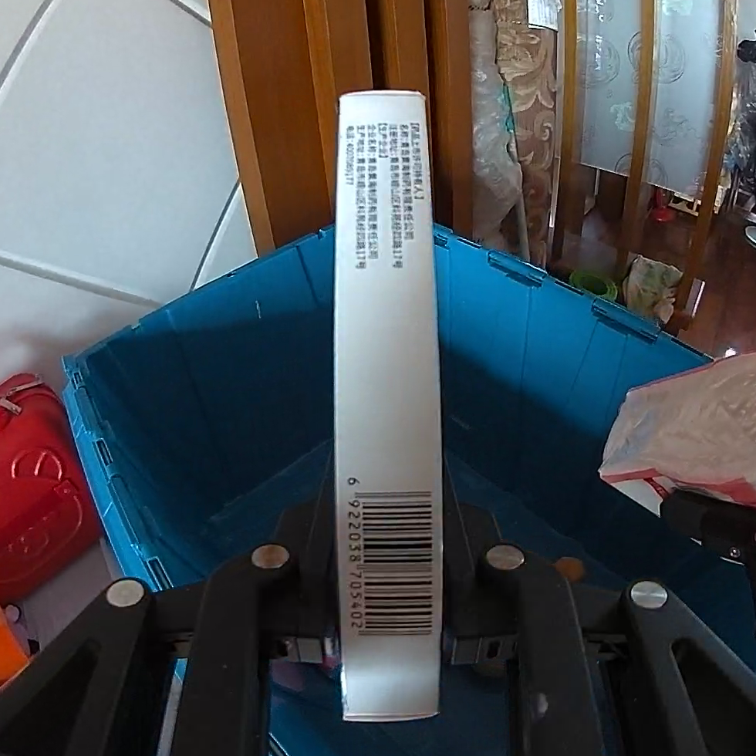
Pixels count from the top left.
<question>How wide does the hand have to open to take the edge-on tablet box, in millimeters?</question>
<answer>19 millimetres</answer>
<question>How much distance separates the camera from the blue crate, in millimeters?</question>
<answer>472 millimetres</answer>
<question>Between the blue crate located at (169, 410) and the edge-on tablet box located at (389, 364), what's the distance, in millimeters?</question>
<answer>453 millimetres</answer>
